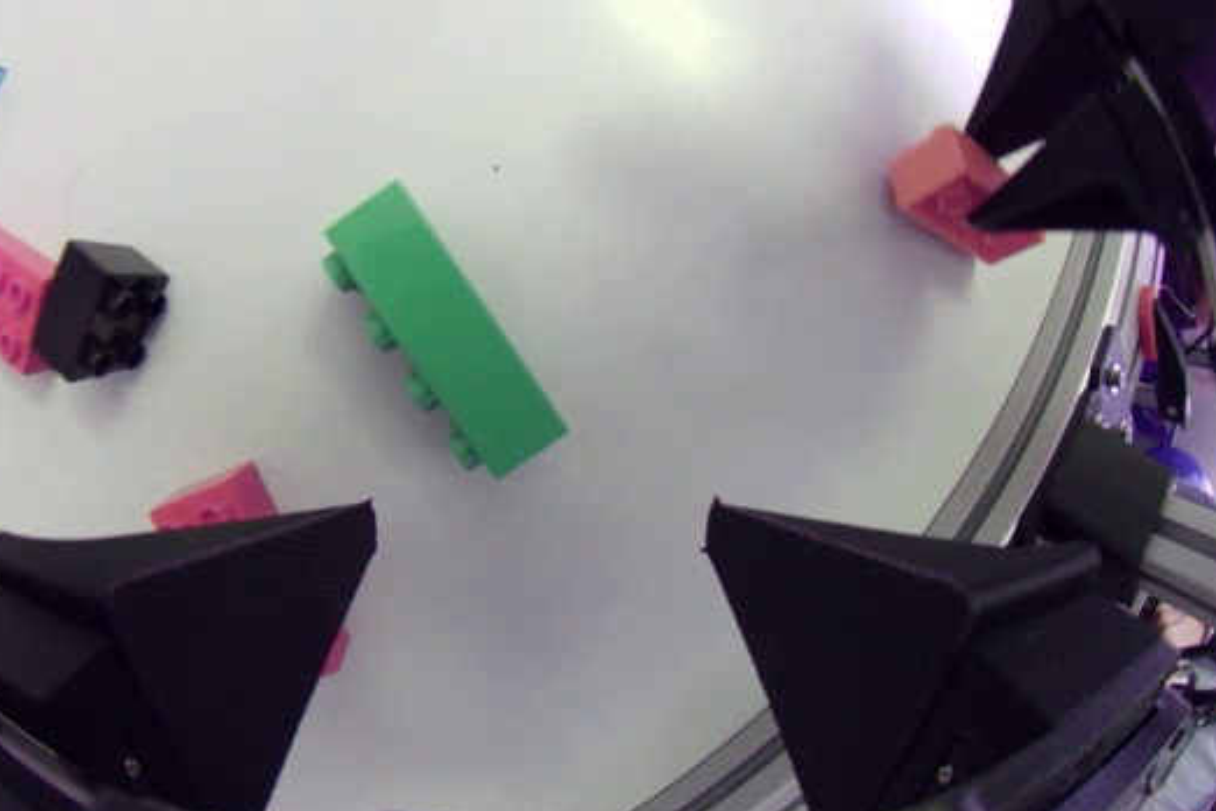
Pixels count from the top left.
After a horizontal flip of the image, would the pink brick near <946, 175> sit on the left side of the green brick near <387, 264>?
Yes.
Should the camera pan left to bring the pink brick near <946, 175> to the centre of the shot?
No.
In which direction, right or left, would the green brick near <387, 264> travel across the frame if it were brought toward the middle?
Right.
